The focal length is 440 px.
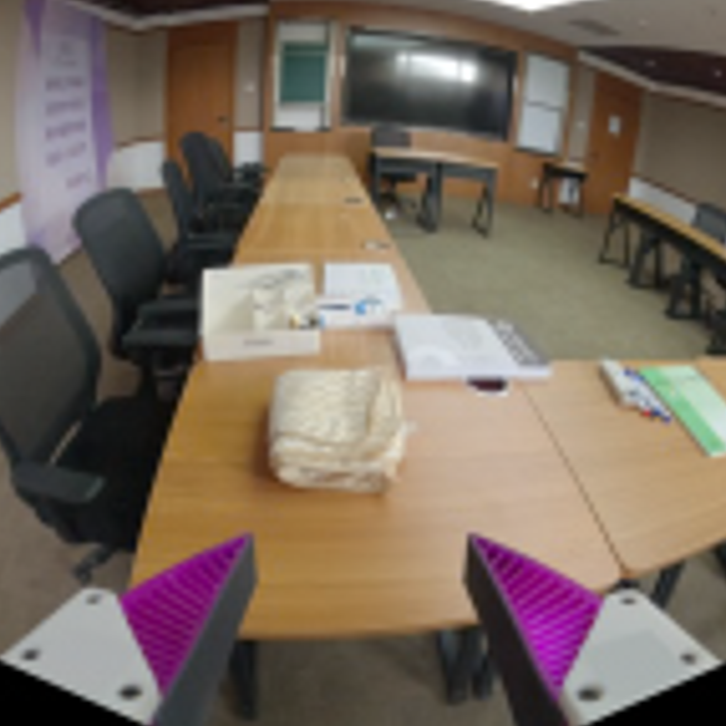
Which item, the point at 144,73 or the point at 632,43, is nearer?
the point at 632,43

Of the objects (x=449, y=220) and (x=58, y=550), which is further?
(x=449, y=220)

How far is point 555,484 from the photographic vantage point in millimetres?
576

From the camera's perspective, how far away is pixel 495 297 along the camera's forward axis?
3.05 meters

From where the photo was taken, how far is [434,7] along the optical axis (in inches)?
162.10

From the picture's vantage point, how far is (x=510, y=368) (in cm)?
78.0

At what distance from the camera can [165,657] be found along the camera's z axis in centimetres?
7.3

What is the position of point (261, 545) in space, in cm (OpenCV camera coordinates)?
(-11.7, 20.9, 47.1)

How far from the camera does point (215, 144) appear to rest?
296.8 cm

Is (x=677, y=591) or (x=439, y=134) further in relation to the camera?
(x=439, y=134)

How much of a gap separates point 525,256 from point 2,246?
4.28m

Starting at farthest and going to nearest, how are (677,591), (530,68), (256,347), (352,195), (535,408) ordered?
(530,68)
(352,195)
(677,591)
(256,347)
(535,408)

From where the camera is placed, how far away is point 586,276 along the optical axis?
3.69 meters

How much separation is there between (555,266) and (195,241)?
3.21 metres

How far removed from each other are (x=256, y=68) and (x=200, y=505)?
5.86 metres

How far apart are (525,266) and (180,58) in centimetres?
497.4

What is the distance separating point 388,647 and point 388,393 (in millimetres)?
829

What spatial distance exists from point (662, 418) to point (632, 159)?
24.176 feet

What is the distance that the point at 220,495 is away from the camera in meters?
0.53

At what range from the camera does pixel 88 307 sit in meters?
2.60

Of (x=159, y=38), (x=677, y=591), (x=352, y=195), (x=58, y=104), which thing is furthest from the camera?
(x=159, y=38)

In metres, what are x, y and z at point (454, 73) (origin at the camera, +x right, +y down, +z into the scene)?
(1.195, -3.835, 4.877)

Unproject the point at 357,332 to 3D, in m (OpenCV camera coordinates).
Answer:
(-0.010, -0.062, 0.904)
